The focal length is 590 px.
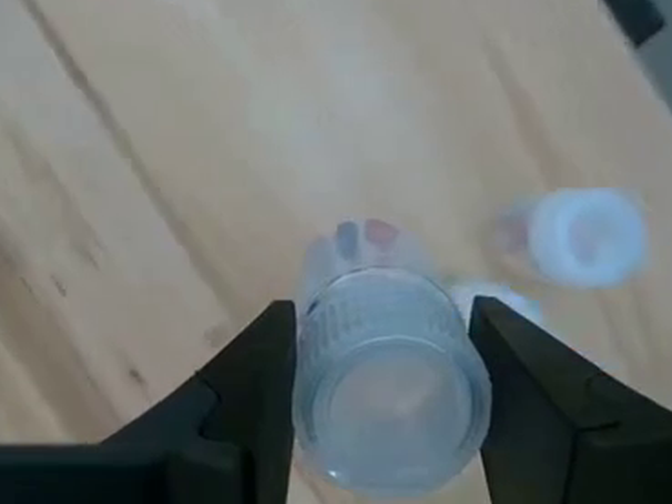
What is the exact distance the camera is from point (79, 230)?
370mm

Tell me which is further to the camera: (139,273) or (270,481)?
(139,273)

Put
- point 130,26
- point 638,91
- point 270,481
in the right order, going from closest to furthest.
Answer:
point 270,481, point 130,26, point 638,91

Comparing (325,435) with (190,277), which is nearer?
(325,435)

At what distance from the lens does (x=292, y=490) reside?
0.39 meters

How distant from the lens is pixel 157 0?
14.45 inches

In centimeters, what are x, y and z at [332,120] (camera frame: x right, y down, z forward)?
(-0.3, -8.6, 38.2)

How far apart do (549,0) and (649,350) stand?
24.5 cm

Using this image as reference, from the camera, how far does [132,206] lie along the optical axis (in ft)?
1.22

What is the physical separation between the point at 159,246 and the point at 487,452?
0.32 meters

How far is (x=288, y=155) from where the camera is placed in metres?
0.38

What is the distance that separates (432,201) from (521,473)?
0.32 metres

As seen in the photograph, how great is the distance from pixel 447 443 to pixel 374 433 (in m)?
0.01

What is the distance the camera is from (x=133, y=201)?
372 mm

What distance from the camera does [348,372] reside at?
0.09m

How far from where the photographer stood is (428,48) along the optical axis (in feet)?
1.27

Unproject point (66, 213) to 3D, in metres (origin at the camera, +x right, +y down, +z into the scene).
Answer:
(-0.173, -0.024, 0.368)
